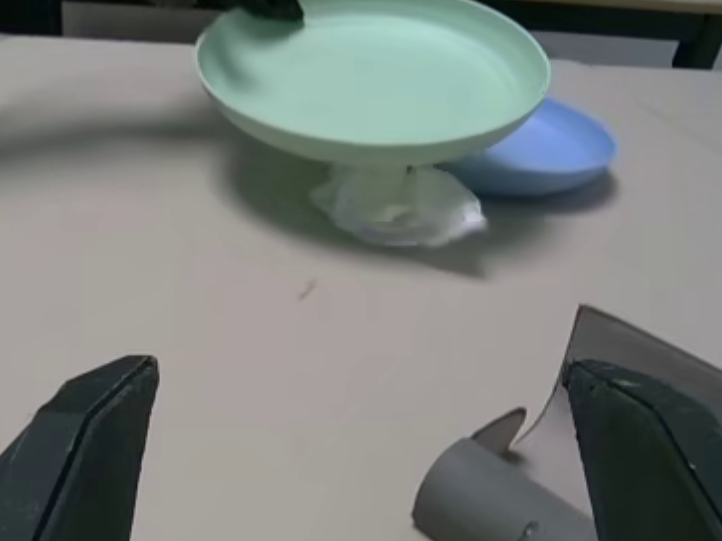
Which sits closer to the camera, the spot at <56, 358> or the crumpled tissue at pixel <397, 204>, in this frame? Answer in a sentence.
From the camera's viewpoint, the closer of the spot at <56, 358> and the crumpled tissue at pixel <397, 204> is the spot at <56, 358>.
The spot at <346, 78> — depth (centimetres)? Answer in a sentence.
In camera coordinates, the spot at <346, 78> has a depth of 46.0cm.
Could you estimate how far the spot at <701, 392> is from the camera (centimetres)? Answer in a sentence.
The z-distance from the camera to the spot at <701, 392> is 25.8cm.
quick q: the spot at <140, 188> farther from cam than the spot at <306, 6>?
no
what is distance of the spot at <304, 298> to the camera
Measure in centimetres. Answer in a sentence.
The distance from the camera to the spot at <304, 298> is 34.0cm.
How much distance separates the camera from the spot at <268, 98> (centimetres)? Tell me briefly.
The spot at <268, 98> lies at roughly 43.5cm from the camera.
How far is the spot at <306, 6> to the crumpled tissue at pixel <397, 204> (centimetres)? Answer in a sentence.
The straight-line distance between the spot at <306, 6> and the crumpled tissue at pixel <397, 204> is 16.2cm.
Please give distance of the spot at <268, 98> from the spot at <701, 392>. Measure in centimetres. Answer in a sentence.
Taking depth into account, the spot at <268, 98> and the spot at <701, 392> are 27.3cm apart.
